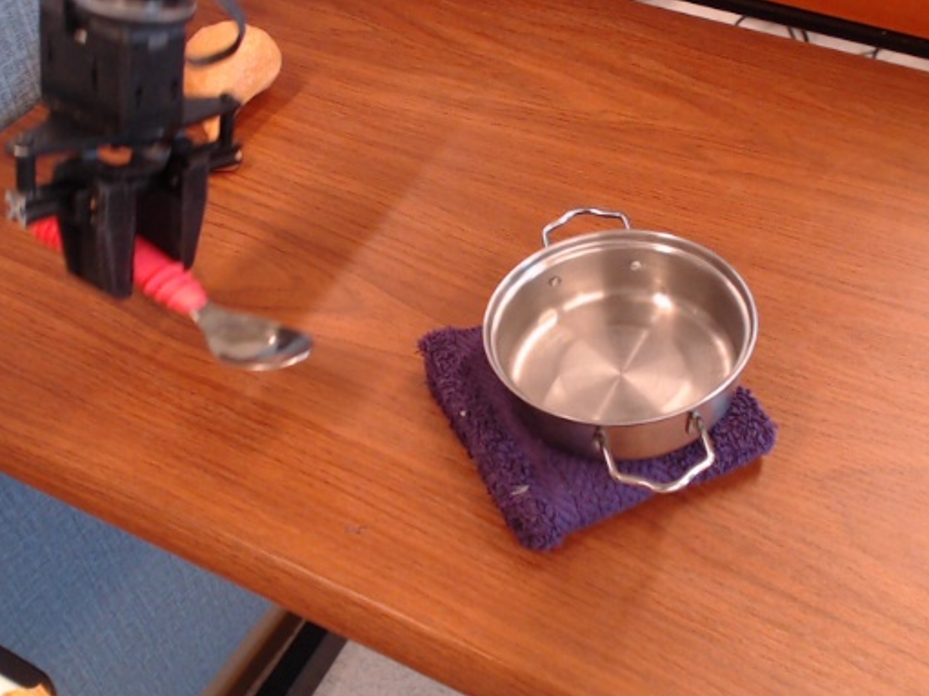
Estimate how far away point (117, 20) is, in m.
0.371
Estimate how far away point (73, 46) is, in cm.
39.1
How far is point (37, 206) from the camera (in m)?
0.378
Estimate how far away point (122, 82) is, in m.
0.384
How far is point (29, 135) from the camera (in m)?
0.374
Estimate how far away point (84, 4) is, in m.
0.373
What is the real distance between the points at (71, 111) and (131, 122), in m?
0.027
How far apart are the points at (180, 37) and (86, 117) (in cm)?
4.5
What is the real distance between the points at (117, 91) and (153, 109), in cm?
1.5
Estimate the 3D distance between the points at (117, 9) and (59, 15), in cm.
3.5
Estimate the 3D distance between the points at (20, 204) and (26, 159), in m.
0.016
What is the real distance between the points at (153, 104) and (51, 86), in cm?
4.1
